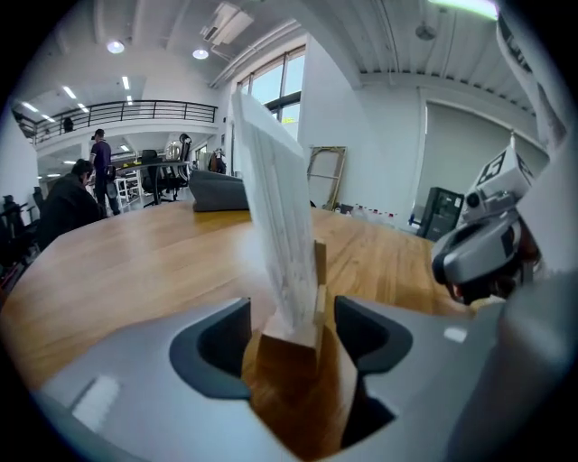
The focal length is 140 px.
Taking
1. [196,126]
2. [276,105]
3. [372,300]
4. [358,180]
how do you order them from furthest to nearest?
[196,126], [276,105], [358,180], [372,300]

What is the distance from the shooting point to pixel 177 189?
1.74 m

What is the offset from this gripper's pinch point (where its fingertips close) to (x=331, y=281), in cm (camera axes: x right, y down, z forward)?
(4.4, 1.1, 5.7)

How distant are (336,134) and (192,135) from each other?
5774mm

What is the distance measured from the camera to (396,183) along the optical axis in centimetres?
179.6

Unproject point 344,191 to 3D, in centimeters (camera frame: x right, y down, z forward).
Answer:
(97.2, -73.0, 235.8)

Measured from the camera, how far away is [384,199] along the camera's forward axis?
77.59 inches

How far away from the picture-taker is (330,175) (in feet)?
7.67

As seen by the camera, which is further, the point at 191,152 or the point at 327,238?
the point at 191,152

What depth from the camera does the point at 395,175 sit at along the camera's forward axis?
176.8cm

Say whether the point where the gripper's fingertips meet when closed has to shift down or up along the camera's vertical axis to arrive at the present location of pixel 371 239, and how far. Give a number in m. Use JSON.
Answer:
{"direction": "up", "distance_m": 0.034}

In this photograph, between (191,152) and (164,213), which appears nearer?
(164,213)

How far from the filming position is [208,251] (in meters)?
0.20

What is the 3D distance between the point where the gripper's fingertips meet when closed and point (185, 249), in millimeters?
214

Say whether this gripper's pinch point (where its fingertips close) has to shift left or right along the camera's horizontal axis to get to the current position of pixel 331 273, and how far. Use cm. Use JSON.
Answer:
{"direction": "right", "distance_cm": 4.8}

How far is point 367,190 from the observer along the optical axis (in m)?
2.11

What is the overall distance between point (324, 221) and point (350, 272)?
8.97 inches

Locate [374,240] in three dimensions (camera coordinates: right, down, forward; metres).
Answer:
(0.192, 0.021, 0.288)

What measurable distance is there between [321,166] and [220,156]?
4.01 meters

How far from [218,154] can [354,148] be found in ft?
15.30

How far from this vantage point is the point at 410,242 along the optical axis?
0.960 ft

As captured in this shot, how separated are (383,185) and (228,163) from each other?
198.70 inches

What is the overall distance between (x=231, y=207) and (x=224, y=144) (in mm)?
5588

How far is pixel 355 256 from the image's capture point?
0.22 metres

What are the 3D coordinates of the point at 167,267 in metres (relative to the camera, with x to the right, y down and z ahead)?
(-0.180, 0.053, 0.154)

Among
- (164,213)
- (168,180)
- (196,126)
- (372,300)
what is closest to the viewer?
(372,300)

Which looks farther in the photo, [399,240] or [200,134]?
[200,134]
